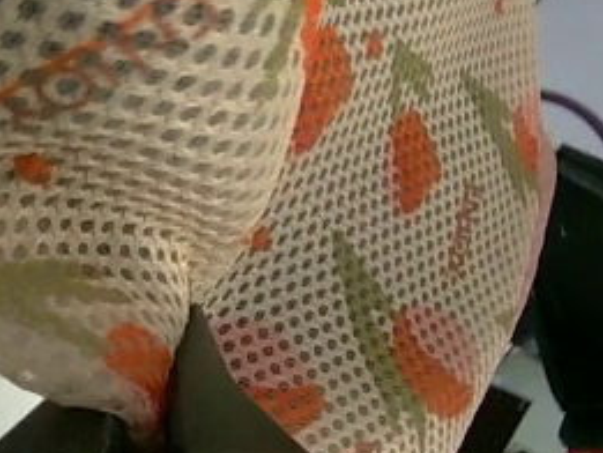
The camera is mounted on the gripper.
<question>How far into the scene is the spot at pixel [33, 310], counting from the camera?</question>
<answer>about 9.2 cm</answer>
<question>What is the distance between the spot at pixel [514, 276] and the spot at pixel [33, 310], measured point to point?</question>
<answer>about 14.5 cm</answer>
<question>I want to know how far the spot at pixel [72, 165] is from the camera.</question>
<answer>about 8.8 cm</answer>
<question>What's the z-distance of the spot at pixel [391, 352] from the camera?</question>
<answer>about 18.1 cm</answer>
